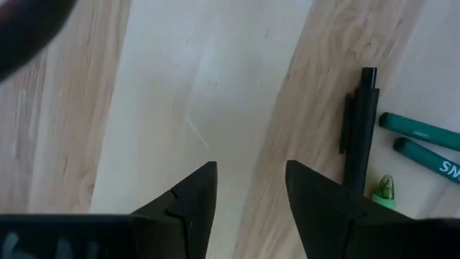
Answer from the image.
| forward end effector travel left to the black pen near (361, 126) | 1.0 centimeters |
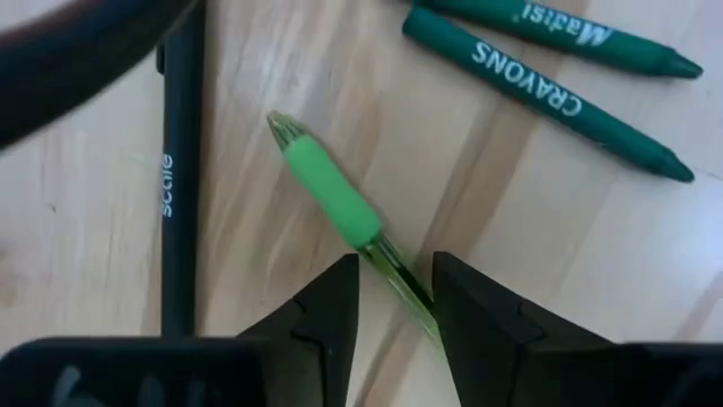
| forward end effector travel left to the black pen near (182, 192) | 0.8 centimeters |
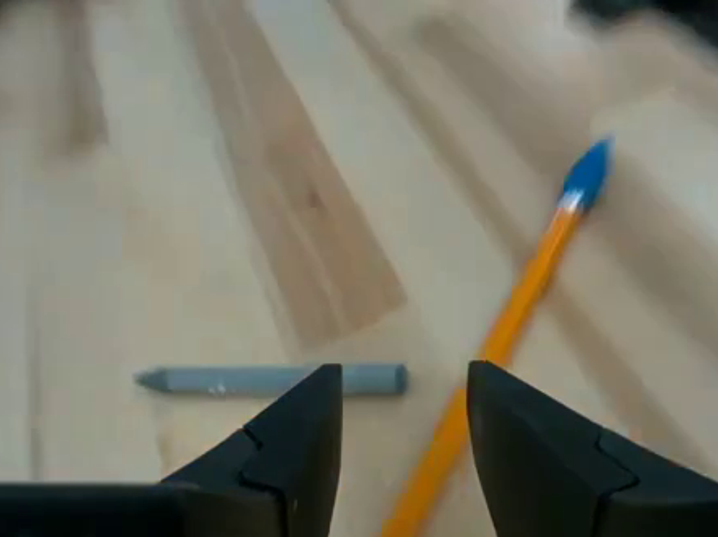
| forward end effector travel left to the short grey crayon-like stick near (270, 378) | 4.4 centimeters |
